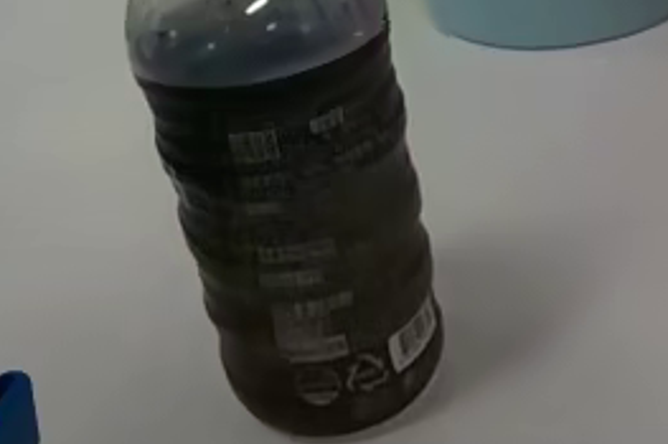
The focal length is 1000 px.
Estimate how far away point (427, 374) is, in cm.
30.2
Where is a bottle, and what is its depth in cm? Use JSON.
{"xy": [262, 59], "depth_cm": 23.7}
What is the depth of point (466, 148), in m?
0.436
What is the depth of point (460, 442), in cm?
28.7
